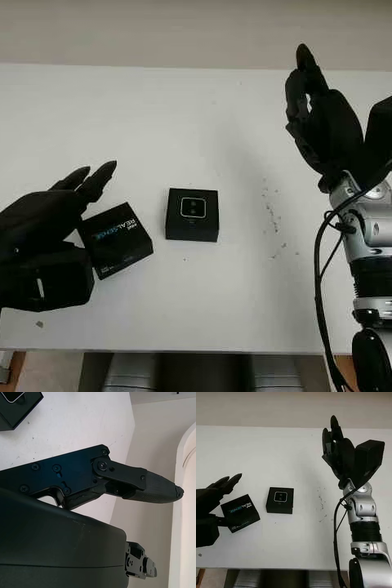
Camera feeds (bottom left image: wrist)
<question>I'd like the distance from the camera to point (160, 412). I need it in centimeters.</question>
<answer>117 cm.</answer>
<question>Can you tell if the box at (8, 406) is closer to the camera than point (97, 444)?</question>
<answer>Yes.</answer>
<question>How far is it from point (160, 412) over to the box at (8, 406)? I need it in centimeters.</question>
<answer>121 cm.</answer>
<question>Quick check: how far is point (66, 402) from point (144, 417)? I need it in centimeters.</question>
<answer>100 cm.</answer>
